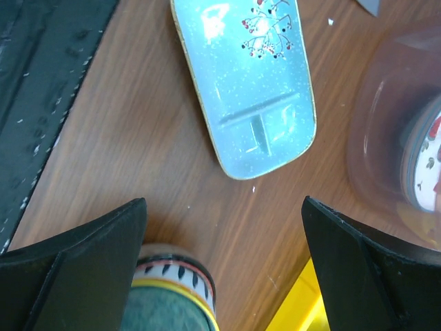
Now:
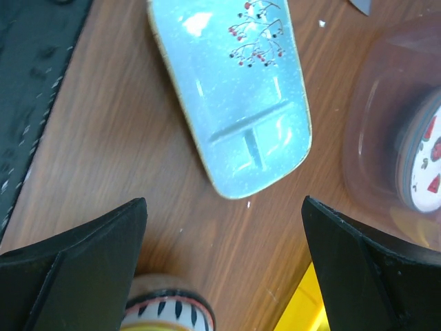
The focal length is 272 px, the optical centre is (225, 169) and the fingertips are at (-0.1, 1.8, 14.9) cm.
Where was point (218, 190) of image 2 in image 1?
[225, 170]
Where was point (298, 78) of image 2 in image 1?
[304, 70]
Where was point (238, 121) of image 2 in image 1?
[247, 108]
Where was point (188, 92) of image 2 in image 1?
[201, 77]
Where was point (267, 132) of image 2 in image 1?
[273, 119]
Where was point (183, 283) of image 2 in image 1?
[187, 253]
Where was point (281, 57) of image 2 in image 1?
[289, 50]
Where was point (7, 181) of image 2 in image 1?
[39, 146]
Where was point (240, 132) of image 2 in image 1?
[248, 117]
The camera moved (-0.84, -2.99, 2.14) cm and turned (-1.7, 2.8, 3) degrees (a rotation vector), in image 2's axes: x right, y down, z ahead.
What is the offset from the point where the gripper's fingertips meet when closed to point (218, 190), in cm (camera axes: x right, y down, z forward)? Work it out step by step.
Same point in image 1: (225, 170)
Lens distortion: small
Corrected for the turn = (225, 170) rotated by (1.7, -2.8, -3) degrees = (212, 162)
Shift in y = 162 − 190 = -28 px
Pixels from centre = 162 − 169 = -7 px
Depth = (focal length × move down − pixels from centre × move ahead) ÷ shift = (272 × (-2.99) − (-7) × 2.14) ÷ (-28) = (-813.28 − (-14.98)) ÷ (-28) = -798.3 ÷ (-28) = 28.5 cm
Right of the camera = (x − centre x) × depth ÷ focal length = (218 − 225) × 28.5 ÷ 272 = -0.7 cm
Down from the camera = (y − centre y) × depth ÷ focal length = (190 − 169) × 28.5 ÷ 272 = 2.2 cm
From the fingertips = (right, down, depth) − fingertips = (-0.7, 2.2, 28.5) − (-0.1, 1.8, 14.9) = (-0.6, 0.4, 13.6) cm
Between the fingers? no
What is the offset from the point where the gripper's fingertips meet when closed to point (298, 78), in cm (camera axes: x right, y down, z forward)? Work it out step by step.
Same point in image 1: (304, 70)
Lens distortion: small
Corrected for the turn = (304, 70) rotated by (1.7, -2.8, -3) degrees = (285, 58)
Shift in y = 58 − 78 = -20 px
Pixels from centre = 58 − 169 = -111 px
Depth = (focal length × move down − pixels from centre × move ahead) ÷ shift = (272 × (-2.99) − (-111) × 2.14) ÷ (-20) = (-813.28 − (-237.54)) ÷ (-20) = -575.74 ÷ (-20) = 28.8 cm
Right of the camera = (x − centre x) × depth ÷ focal length = (298 − 225) × 28.8 ÷ 272 = 7.7 cm
Down from the camera = (y − centre y) × depth ÷ focal length = (78 − 169) × 28.8 ÷ 272 = -9.6 cm
From the fingertips = (right, down, depth) − fingertips = (7.7, -9.6, 28.8) − (-0.1, 1.8, 14.9) = (7.8, -11.4, 13.9) cm
Between the fingers? no
